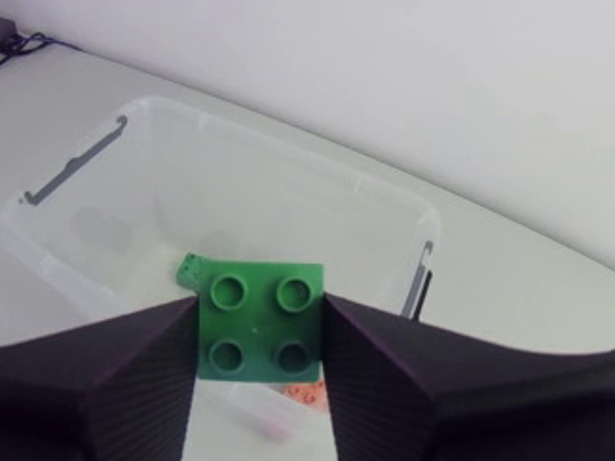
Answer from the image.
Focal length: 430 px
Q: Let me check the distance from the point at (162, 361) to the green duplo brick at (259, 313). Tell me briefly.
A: Roughly 0.036m in a straight line.
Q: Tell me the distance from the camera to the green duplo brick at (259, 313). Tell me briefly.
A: Looks like 0.103m.
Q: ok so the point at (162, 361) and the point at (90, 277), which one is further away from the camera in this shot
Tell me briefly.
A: The point at (90, 277).
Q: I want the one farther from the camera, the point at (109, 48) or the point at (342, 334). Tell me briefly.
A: Farther: the point at (109, 48)
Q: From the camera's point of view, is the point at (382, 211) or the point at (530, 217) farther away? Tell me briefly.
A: The point at (530, 217) is deeper.
